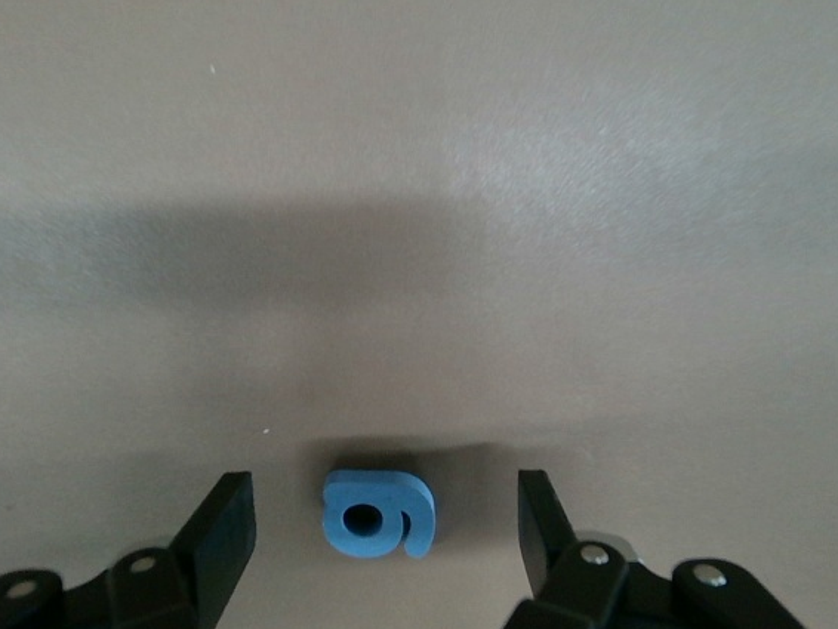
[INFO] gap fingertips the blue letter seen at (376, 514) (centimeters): 0.8
